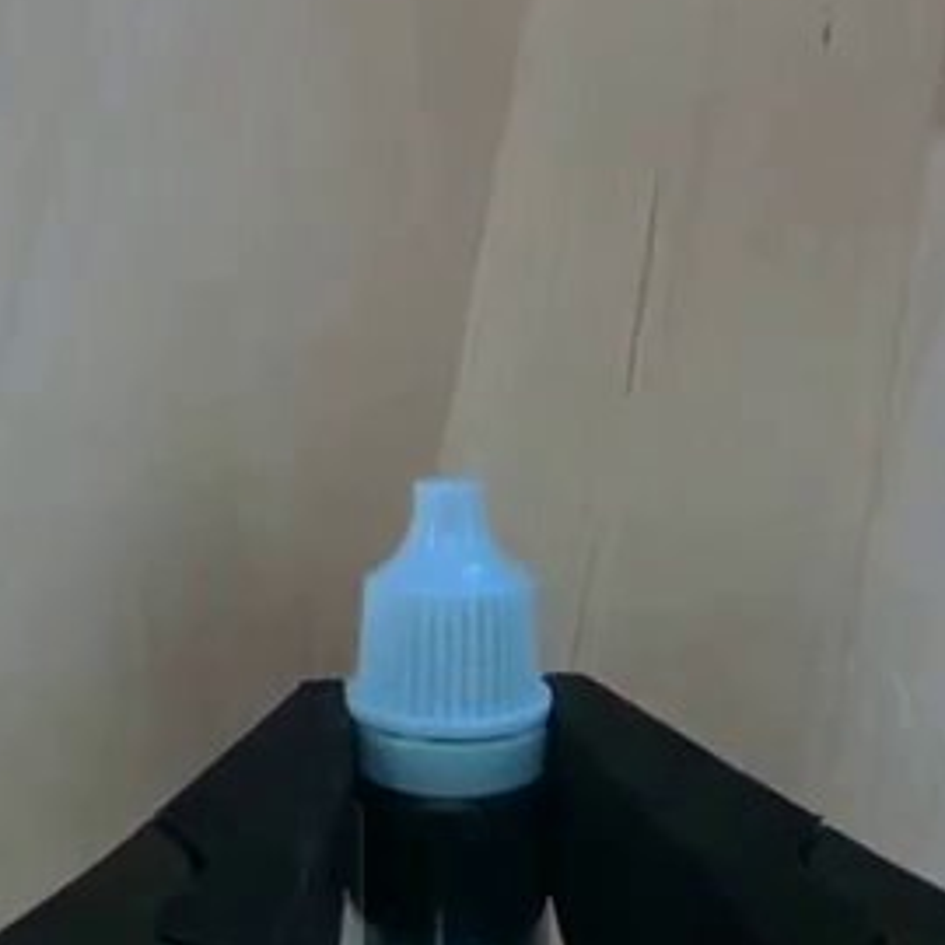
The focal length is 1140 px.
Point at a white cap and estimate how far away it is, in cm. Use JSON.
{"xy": [446, 691], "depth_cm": 9.2}
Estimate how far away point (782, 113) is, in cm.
13.0
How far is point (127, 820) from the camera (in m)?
0.121
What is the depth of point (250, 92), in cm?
12.6
